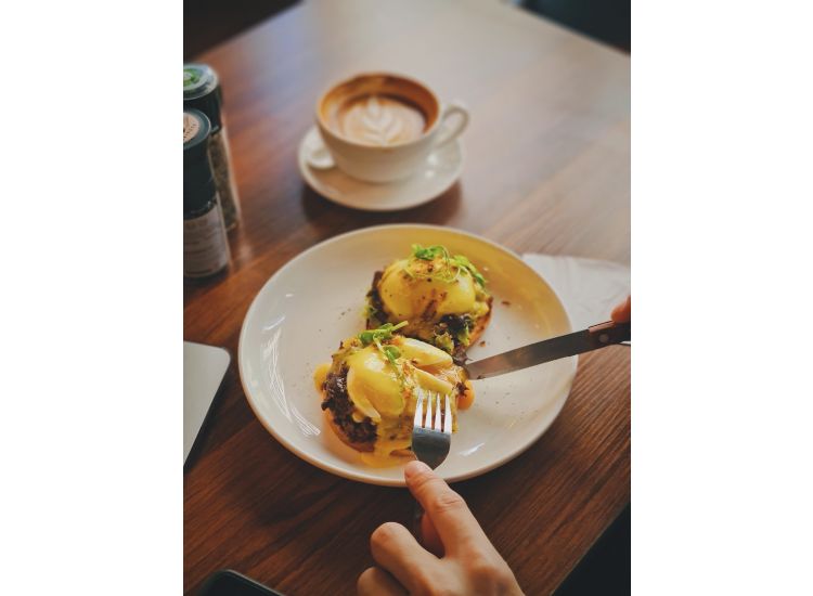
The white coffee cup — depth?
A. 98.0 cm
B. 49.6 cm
A. 98.0 cm
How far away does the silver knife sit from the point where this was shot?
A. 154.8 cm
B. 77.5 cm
B. 77.5 cm
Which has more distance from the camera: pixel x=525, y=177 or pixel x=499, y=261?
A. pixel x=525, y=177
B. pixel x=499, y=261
A. pixel x=525, y=177
